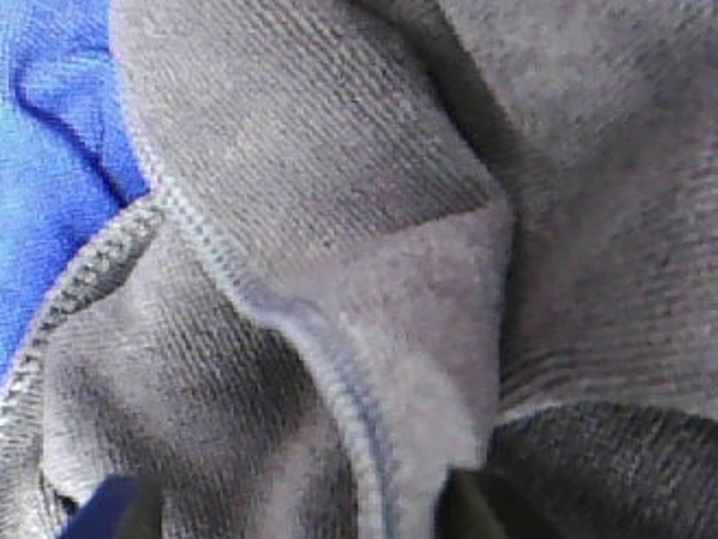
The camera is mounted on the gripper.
**Question:** The surface at (230, 478) is how far from the camera?
**Answer:** 187 mm

**Question:** The dark grey towel at (649, 164) is how far from the camera?
**Answer:** 129 mm

**Question:** The surface at (710, 103) is how far from the camera?
**Answer:** 122 mm

**Question:** The surface at (507, 84) is how far from the camera?
**Answer:** 146 mm

**Question:** The surface at (77, 70) is how far from the camera?
**Answer:** 203 mm

